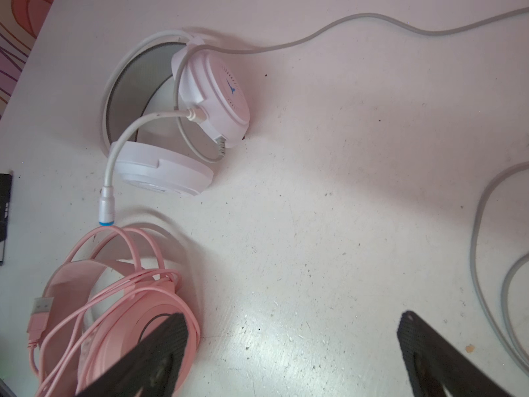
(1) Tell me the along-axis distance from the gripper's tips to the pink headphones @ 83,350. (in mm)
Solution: 56
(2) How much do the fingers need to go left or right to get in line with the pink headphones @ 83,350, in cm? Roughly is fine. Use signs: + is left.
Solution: 18
